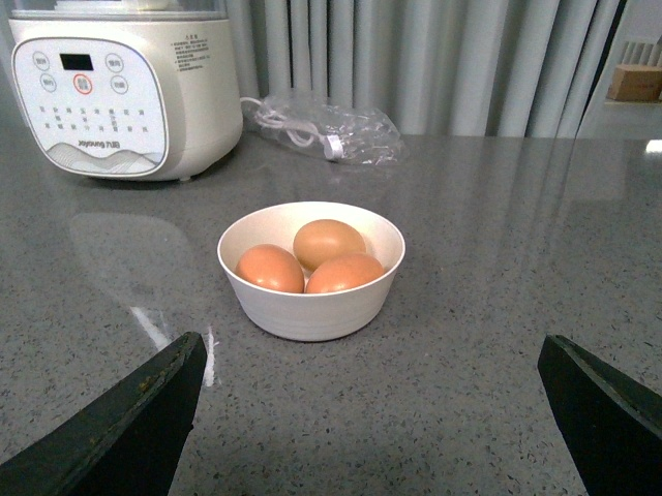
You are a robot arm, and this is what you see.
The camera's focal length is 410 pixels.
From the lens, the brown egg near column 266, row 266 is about 248 mm away.
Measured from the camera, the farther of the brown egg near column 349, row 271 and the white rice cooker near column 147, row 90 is the white rice cooker.
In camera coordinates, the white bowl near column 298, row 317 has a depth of 229 mm.
